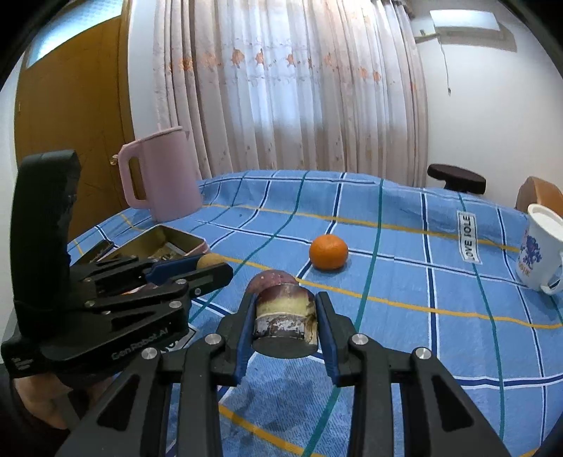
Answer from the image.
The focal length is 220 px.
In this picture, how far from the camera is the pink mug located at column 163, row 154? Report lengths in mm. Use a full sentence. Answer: The distance between the lens and the pink mug located at column 163, row 154 is 397 millimetres.
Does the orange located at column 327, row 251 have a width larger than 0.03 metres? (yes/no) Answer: Yes.
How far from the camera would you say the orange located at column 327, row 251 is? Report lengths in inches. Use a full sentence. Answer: Relative to the camera, the orange located at column 327, row 251 sits at a depth of 9.6 inches.
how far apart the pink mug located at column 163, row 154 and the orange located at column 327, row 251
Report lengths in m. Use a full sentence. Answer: The estimated distance from the orange located at column 327, row 251 to the pink mug located at column 163, row 154 is 0.408 metres.
